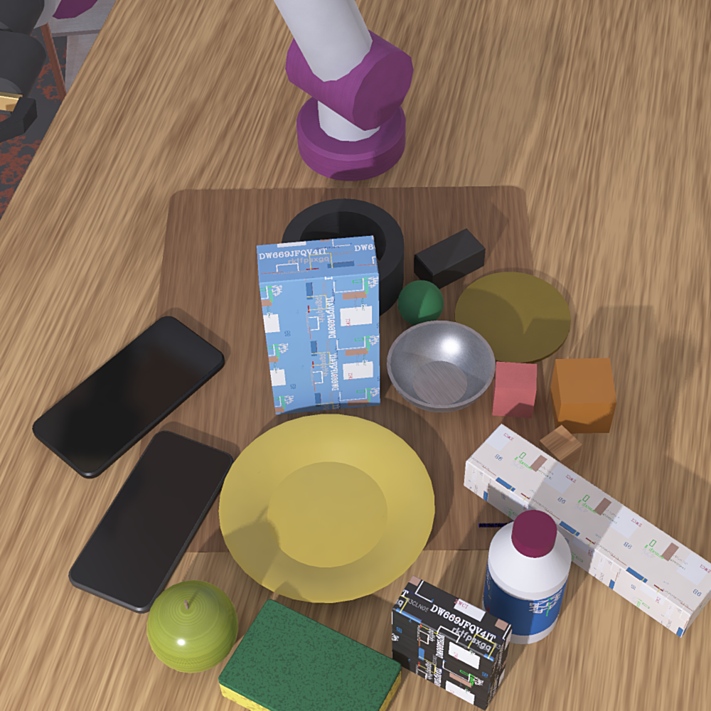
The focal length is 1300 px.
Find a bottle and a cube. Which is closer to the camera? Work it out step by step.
Bottle: pixel (527, 576), depth ≈ 88.7 cm
Cube: pixel (562, 446), depth ≈ 103.2 cm
Depths: 88.7 < 103.2
Closer: bottle
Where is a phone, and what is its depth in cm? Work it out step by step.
Position in the image: (128, 397)
Opposite edges: (57, 456), (197, 335)
Apparent size = √((197 − 57)² + (456 − 335)²) = 185 px
Actual size ≈ 16.0 cm
Distance from the camera = focal length × actual size / apparent size = 1300 × 16.0 / 185 = 112.4 cm
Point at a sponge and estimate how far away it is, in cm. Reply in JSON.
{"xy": [306, 667], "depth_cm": 92.3}
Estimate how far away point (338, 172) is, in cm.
123.1
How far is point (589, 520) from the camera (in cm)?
97.6
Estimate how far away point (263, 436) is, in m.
1.050
